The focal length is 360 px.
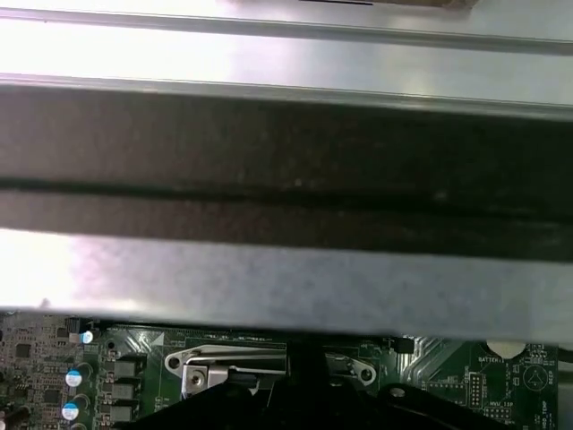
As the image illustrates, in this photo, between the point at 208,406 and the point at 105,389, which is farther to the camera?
the point at 105,389

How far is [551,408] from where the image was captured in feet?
0.570

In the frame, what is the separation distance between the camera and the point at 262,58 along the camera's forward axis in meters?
0.208

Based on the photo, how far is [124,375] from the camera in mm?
170

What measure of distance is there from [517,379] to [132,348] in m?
0.190

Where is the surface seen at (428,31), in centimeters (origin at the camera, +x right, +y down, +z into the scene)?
(8.5, -11.1, 20.9)

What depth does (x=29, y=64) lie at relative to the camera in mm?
207

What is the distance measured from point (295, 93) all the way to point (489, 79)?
0.116m

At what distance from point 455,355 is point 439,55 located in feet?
0.552

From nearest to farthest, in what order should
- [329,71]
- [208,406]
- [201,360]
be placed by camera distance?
1. [208,406]
2. [201,360]
3. [329,71]

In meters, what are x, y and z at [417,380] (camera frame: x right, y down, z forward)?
(0.065, 0.079, 0.173)

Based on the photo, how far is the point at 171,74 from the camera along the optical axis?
8.17 inches

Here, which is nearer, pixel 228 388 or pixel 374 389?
pixel 228 388

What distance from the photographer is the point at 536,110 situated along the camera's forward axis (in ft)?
0.689

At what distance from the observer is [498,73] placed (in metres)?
0.210

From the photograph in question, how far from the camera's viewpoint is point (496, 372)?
0.174 meters

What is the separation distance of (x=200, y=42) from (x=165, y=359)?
0.579 feet
